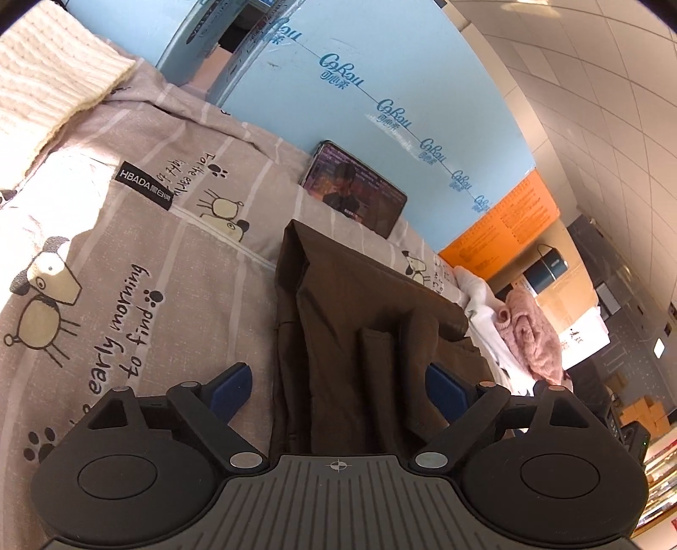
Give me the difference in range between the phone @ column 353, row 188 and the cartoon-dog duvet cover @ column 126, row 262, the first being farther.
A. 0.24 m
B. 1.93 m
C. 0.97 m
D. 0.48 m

A.

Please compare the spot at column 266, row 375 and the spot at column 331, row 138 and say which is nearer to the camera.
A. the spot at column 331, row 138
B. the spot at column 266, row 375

B.

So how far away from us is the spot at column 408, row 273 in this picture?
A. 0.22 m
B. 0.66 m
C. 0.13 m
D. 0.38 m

D.

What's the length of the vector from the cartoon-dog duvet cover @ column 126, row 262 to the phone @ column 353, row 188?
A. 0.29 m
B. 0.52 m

A.

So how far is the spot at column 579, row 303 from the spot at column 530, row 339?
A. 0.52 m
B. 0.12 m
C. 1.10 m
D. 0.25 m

A.

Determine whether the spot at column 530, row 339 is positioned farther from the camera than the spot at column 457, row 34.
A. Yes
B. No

A.

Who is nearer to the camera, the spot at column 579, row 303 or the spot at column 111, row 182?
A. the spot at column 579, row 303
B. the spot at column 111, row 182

B.

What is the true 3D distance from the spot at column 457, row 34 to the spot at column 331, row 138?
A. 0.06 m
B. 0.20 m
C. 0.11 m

B.

